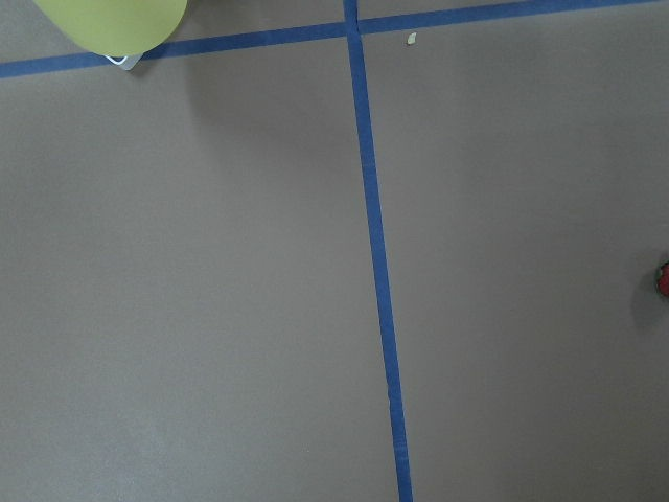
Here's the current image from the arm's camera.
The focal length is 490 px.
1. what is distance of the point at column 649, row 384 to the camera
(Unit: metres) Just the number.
0.357
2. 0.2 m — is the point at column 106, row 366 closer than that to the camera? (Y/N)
N
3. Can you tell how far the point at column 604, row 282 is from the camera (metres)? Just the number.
0.350
